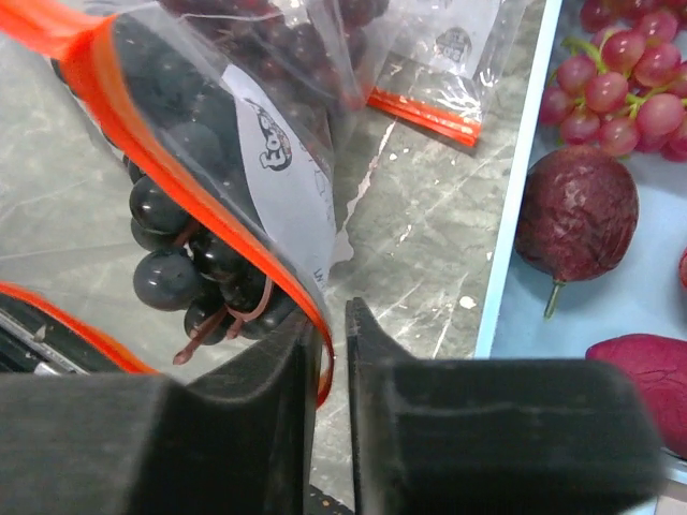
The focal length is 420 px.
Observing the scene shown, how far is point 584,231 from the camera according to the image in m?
0.180

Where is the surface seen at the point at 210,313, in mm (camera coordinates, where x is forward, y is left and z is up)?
(155, 52, -22)

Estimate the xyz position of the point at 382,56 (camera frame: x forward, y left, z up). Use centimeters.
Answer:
(25.8, -1.9, 12.2)

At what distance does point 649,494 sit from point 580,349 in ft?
0.699

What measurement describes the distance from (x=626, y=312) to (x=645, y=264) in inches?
1.07

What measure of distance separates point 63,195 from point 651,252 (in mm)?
377

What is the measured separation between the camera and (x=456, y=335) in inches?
9.25

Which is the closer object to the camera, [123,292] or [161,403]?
[161,403]

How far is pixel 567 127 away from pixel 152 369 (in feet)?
0.925

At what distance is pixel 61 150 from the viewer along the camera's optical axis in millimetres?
309

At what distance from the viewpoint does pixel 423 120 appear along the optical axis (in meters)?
0.251

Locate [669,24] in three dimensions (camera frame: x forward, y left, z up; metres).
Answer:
(0.205, -0.156, 0.113)

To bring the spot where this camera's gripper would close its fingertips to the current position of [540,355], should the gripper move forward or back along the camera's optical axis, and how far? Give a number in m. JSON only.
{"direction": "forward", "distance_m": 0.071}

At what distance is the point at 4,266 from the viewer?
0.307 meters

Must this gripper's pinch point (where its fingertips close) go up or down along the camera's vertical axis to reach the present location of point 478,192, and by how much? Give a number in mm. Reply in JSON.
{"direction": "up", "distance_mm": 52}

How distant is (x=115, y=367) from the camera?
278 millimetres

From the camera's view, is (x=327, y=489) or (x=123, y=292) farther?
(x=123, y=292)

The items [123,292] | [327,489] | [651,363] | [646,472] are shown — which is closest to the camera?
[646,472]

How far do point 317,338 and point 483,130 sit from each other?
7.03 inches

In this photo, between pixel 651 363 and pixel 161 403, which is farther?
pixel 651 363

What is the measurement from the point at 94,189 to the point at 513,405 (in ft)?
1.100

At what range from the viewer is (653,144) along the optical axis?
202mm

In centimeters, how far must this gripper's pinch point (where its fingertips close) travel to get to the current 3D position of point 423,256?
10.6

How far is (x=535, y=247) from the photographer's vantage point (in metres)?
0.188

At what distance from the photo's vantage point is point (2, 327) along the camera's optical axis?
0.297 m

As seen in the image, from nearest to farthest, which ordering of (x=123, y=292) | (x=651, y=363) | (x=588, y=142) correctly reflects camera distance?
(x=651, y=363) < (x=588, y=142) < (x=123, y=292)

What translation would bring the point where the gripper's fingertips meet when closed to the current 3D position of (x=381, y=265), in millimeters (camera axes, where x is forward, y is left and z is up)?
(99, -21, 10)
